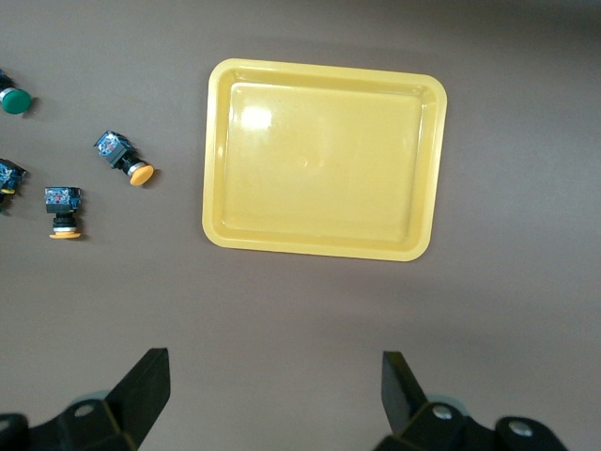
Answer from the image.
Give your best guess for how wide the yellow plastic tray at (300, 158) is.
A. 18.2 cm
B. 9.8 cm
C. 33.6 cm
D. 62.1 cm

C.

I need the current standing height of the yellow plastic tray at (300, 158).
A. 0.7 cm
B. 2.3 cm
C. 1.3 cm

B.

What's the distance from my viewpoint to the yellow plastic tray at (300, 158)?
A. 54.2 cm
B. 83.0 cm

A.

